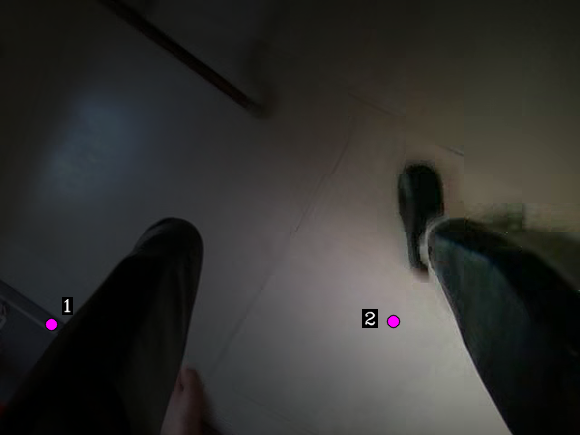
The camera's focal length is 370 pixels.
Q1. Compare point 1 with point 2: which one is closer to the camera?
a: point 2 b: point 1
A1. a: point 2

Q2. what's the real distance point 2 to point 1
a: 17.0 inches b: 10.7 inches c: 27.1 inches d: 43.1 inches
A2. c: 27.1 inches

